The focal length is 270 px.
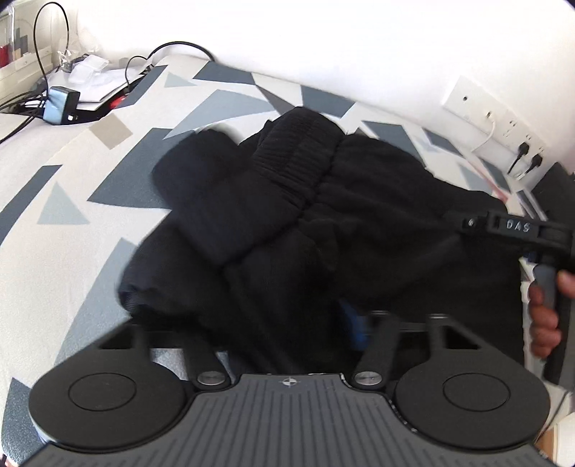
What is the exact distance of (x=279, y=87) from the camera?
16.31 inches

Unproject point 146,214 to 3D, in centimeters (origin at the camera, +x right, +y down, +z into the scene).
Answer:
(-11.7, -1.7, 19.8)

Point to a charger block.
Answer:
(61,106)

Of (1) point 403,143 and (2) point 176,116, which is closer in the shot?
(2) point 176,116

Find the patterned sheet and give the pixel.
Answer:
(54, 172)

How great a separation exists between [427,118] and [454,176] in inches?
7.17

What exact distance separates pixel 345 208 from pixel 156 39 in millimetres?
523

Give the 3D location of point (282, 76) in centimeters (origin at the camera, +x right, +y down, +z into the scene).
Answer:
(-1.3, -30.6, 45.0)

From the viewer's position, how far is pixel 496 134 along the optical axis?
1.568 feet

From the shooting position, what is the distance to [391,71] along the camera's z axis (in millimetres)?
423

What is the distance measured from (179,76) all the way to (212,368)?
464 mm

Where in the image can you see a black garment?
(359, 234)

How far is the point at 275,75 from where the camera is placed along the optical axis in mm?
449

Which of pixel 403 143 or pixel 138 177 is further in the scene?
pixel 403 143

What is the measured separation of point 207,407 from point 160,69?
50.5 cm

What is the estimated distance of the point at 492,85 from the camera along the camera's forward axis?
0.391m

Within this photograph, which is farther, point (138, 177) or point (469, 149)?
point (469, 149)

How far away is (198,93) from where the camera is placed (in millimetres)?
348

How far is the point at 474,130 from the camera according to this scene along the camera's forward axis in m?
0.487

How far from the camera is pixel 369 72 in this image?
43.1 centimetres
